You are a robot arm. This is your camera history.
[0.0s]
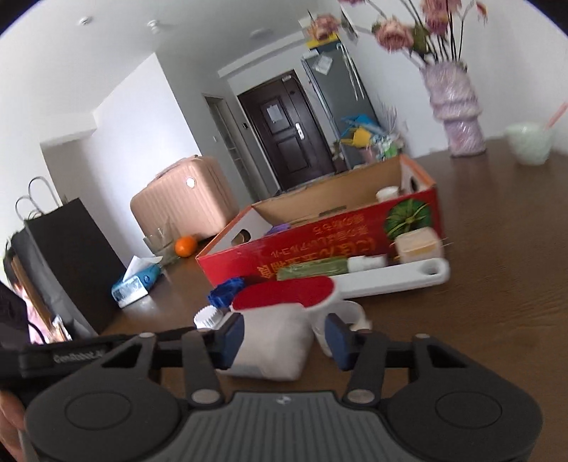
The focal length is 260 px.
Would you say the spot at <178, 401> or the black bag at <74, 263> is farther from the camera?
The black bag at <74, 263>.
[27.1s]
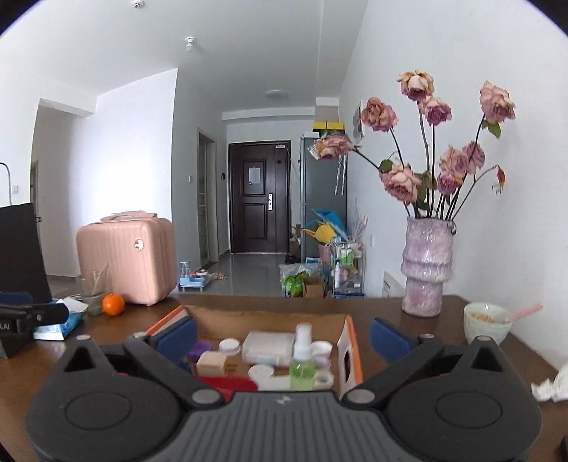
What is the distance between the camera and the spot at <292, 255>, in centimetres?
Approx. 455.1 centimetres.
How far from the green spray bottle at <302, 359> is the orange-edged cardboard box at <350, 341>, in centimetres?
Approx. 12.2 centimetres.
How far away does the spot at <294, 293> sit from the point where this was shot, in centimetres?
Approx. 272.3 centimetres.
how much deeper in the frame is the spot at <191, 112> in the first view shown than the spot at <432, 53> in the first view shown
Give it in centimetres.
Approx. 234.3 centimetres.
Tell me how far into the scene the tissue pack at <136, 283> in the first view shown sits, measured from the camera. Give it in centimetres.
Approx. 56.2 centimetres.
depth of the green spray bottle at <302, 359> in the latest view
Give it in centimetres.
Approx. 29.5 centimetres.
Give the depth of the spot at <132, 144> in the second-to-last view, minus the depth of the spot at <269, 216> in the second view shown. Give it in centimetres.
-215.7 centimetres.
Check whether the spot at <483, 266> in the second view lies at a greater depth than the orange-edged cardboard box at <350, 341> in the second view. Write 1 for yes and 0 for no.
1
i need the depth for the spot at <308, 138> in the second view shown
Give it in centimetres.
Approx. 294.3 centimetres.
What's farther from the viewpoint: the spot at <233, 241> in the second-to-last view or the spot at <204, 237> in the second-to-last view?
The spot at <204, 237> in the second-to-last view.
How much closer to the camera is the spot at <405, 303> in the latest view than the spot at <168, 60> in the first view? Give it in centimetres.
178.3 centimetres.
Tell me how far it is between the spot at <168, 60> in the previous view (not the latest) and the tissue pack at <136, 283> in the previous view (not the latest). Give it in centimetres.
Approx. 333.7 centimetres.
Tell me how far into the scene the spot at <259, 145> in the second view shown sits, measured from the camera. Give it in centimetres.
Approx. 464.9 centimetres.
